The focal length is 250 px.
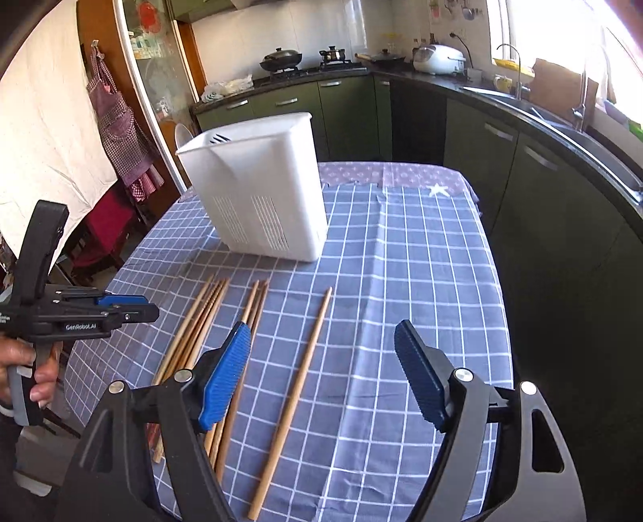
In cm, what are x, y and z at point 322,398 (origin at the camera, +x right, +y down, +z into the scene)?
(0.3, 11.0, 18.3)

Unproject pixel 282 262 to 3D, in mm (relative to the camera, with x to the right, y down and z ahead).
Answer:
(-44, -4, 294)

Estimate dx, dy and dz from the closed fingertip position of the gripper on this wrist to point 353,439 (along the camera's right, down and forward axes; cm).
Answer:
(2.5, 9.8, 2.7)

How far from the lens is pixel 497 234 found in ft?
2.284

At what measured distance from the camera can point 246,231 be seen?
0.276 meters

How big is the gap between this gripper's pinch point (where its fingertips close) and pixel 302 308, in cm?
11.8

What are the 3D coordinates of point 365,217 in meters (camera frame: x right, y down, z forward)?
(0.061, -0.063, 0.322)

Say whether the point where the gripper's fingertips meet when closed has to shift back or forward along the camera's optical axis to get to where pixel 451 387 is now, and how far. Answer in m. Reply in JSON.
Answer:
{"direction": "back", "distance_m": 0.061}

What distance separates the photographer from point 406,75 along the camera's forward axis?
37.93 inches

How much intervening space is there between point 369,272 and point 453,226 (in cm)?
13.9

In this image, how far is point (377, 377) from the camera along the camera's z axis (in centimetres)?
18.8

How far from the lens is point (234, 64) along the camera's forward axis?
144.7 cm

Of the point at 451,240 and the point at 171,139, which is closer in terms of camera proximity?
the point at 451,240

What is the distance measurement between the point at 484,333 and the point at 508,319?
29.37 inches

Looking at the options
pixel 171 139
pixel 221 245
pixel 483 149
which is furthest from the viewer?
pixel 171 139

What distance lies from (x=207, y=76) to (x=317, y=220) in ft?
7.158

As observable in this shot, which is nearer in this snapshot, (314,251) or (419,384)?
(419,384)

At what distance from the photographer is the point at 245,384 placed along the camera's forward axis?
0.200m

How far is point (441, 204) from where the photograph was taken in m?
0.322

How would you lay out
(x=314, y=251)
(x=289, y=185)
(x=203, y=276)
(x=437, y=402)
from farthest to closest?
(x=203, y=276)
(x=314, y=251)
(x=289, y=185)
(x=437, y=402)

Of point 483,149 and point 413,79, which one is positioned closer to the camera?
point 483,149

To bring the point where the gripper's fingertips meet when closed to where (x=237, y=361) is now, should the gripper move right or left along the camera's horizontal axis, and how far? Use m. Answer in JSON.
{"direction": "left", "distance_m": 0.037}

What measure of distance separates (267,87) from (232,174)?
1.542 m

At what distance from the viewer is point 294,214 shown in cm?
23.1

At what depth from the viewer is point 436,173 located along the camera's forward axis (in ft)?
1.249

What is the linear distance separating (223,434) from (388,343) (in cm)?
16.8

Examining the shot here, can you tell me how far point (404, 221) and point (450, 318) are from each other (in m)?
0.147
